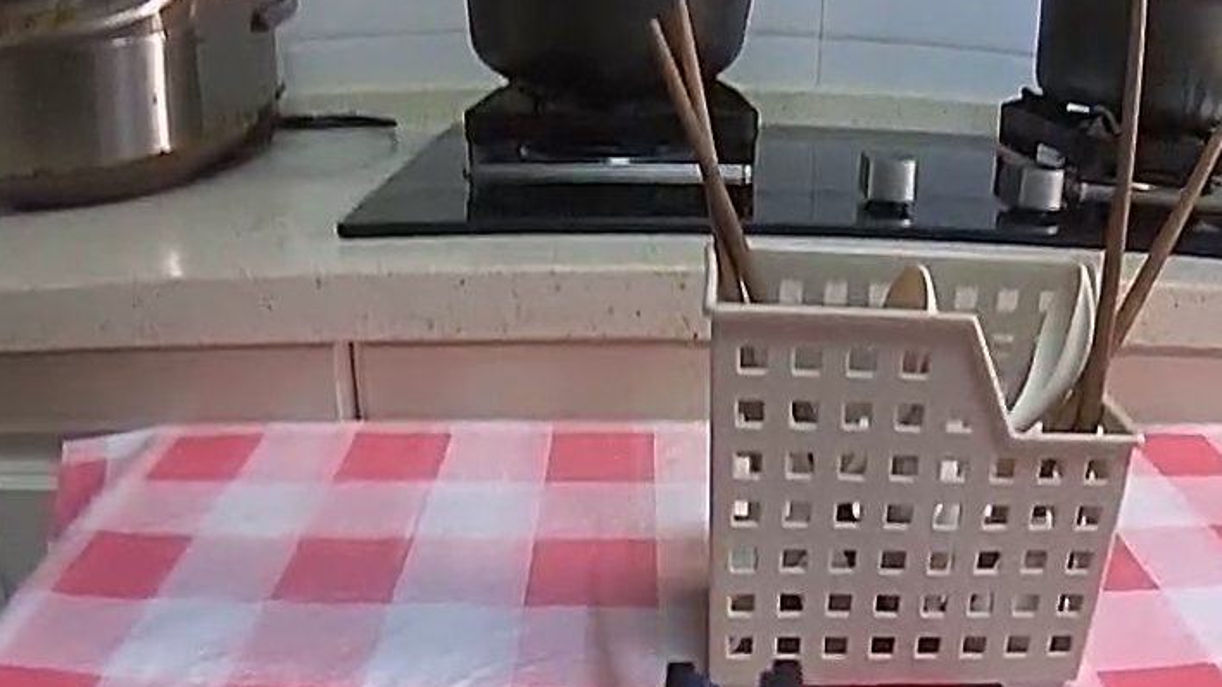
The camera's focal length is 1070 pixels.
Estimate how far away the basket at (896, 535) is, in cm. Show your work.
Real span ≈ 14.1 cm
Opposite edges: (711, 467), (1127, 467)
Apparent span = 1127 - 711 = 416 px
Distance = focal length × real span / apparent span = 1070 × 14.1 / 416 = 36.3 cm
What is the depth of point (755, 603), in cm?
36.7
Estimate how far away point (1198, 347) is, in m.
0.606
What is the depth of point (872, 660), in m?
0.379
